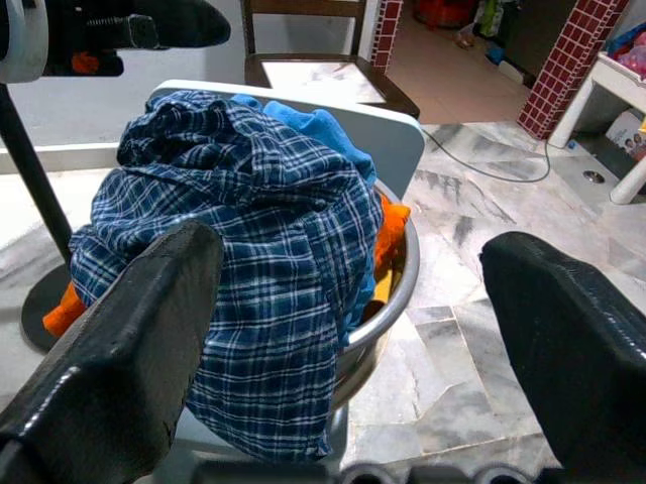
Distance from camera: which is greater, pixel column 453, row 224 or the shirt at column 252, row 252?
pixel column 453, row 224
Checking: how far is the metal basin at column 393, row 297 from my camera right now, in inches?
15.2
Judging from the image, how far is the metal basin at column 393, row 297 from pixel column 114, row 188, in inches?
10.5
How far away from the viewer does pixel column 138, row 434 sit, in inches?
2.5
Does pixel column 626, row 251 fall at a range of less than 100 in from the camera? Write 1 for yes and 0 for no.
1
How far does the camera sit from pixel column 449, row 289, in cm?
117.7
